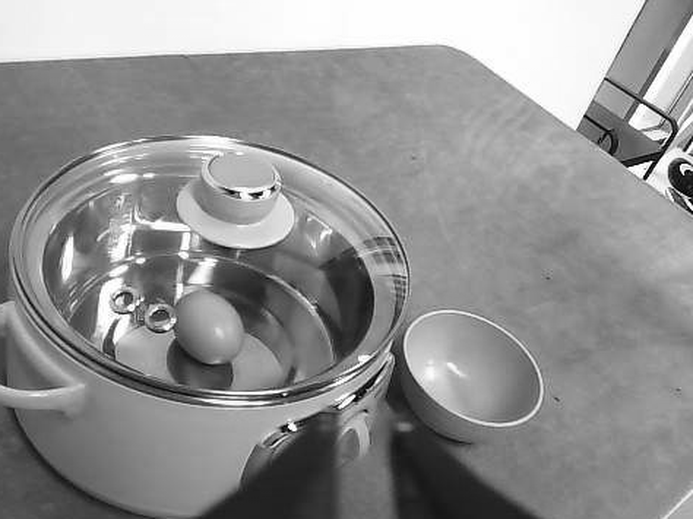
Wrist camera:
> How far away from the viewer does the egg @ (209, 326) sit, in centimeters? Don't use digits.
forty-four centimetres
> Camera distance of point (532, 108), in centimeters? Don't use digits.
one hundred twelve centimetres
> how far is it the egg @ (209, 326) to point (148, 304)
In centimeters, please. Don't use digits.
eight centimetres
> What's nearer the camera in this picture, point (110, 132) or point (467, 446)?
point (467, 446)
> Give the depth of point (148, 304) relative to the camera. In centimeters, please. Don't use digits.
forty-nine centimetres
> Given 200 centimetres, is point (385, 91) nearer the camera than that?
yes
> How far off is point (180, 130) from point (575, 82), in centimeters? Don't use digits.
one hundred twenty-one centimetres
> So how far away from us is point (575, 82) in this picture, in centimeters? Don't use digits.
one hundred sixty-seven centimetres
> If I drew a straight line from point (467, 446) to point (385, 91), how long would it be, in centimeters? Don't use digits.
sixty-three centimetres
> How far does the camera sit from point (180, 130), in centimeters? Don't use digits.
seventy-seven centimetres
